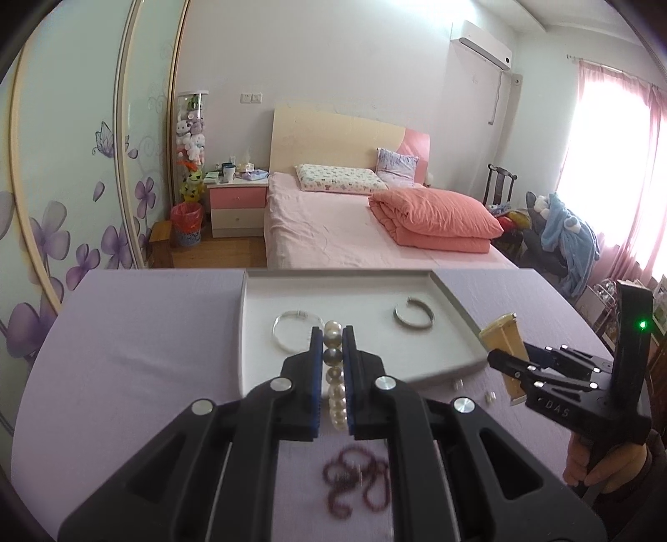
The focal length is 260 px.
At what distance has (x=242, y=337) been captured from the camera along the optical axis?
29.3cm

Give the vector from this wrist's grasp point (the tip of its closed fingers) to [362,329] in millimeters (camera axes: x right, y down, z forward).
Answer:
(41, 44, 214)

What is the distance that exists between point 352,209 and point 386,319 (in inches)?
51.21

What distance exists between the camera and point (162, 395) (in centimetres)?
21.0

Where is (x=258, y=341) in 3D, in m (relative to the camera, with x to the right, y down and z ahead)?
(-0.092, 0.085, 0.300)

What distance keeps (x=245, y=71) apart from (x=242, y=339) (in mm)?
2132

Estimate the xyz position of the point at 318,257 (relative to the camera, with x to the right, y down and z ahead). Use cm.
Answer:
(-5.7, -6.1, 106.2)

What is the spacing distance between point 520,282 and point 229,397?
68.8cm

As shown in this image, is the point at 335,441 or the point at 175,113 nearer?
the point at 335,441

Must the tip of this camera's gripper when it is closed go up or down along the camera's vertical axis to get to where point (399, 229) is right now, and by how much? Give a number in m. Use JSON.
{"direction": "up", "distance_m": 0.255}

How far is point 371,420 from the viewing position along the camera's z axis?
0.062 metres

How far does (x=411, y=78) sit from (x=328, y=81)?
2.611ft

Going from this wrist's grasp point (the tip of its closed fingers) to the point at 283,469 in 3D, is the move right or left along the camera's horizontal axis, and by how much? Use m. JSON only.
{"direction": "left", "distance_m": 0.044}

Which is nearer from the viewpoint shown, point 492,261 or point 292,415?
point 292,415

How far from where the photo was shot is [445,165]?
7.875 ft

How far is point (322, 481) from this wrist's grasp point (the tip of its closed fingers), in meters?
0.160

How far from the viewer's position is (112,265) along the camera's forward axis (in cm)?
99.0

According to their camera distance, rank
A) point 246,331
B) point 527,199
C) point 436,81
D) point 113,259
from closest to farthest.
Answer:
1. point 246,331
2. point 113,259
3. point 527,199
4. point 436,81

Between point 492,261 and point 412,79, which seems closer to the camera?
point 492,261

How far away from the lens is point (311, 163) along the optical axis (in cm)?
201.4

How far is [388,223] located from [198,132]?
1.542 metres

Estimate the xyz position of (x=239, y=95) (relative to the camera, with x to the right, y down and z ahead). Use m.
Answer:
(-0.739, -1.410, 1.594)

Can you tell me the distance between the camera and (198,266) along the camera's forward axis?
1.561m

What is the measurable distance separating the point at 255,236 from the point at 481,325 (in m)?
1.851

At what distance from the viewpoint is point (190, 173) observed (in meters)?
1.687

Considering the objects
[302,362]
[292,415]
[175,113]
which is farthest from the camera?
[175,113]

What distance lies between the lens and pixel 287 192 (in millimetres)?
1667
